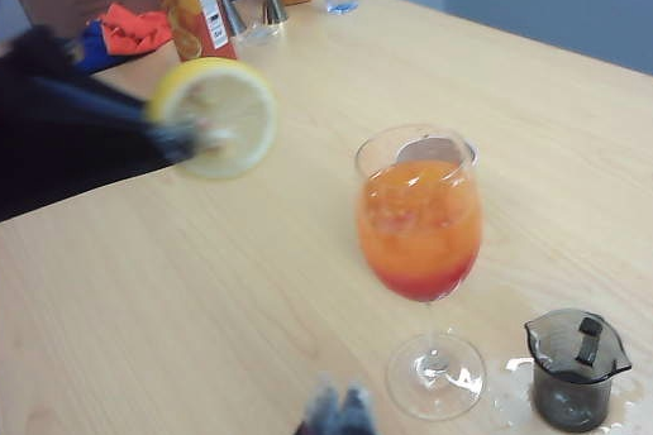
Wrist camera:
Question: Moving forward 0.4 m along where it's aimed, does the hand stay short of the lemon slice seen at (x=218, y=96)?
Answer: nope

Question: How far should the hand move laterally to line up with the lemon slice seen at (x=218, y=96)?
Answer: 7 cm left

